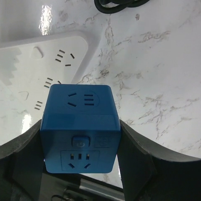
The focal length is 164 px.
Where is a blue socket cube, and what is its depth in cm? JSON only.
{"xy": [81, 125], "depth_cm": 11.8}
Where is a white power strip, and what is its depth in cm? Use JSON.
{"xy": [34, 71], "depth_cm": 21.8}
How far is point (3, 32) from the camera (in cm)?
23.8
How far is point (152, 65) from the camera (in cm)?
23.1
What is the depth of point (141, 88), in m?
0.25
